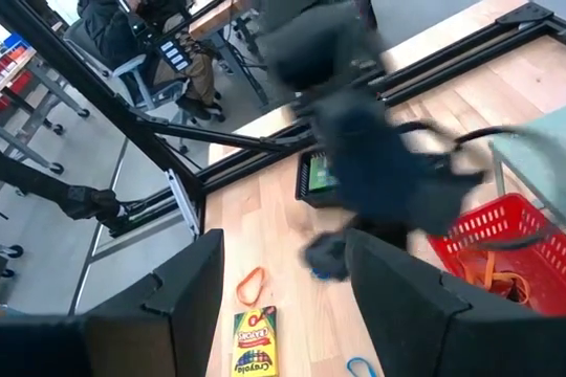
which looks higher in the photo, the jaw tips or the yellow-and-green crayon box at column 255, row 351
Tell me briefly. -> In the photo, the jaw tips appear higher than the yellow-and-green crayon box at column 255, row 351.
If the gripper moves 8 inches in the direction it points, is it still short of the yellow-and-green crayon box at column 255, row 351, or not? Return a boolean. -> True
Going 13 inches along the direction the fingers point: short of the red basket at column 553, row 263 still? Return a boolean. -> False
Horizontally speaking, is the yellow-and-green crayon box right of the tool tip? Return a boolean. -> False
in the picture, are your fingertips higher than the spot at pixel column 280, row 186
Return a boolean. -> False.
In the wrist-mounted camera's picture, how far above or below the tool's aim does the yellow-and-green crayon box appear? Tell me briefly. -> A correction of 13.2 inches down.
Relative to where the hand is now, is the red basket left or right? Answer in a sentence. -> I'm going with right.
